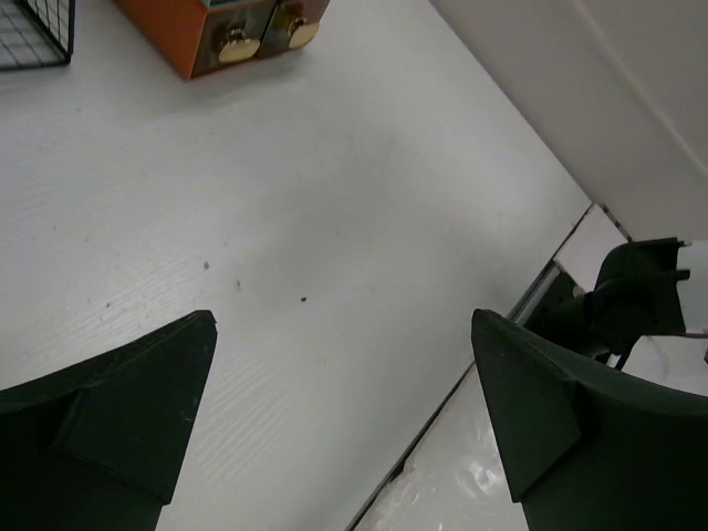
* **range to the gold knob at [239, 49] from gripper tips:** 32 centimeters
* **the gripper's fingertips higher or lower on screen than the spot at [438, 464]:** higher
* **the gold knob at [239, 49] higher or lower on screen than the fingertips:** higher
